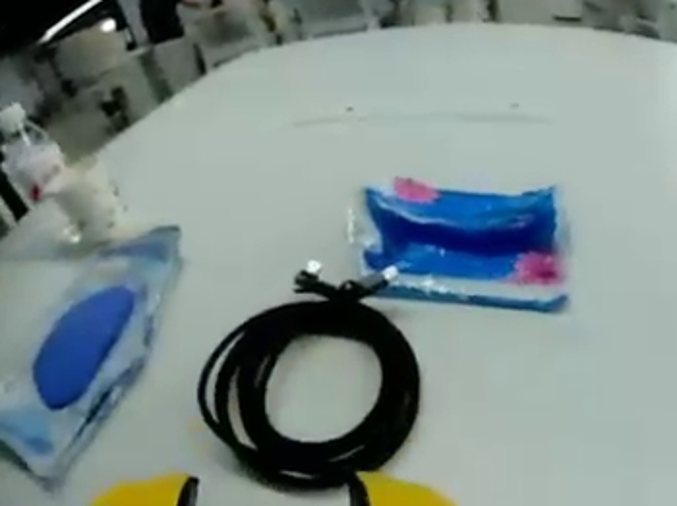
Pick the farther one: the point at (320, 16) or the point at (196, 147). -> The point at (320, 16) is the more distant one.
Who's closer to the camera, the point at (155, 56) or the point at (238, 124)? -> The point at (238, 124), it seems.
Estimate the camera's range to the point at (602, 406). -> Maybe 156 mm.
is the point at (279, 375) behind the point at (503, 497) depth-wise -> Yes
Length of the straight line joining the point at (320, 16) and the point at (196, 147)? -> roughly 2319 mm
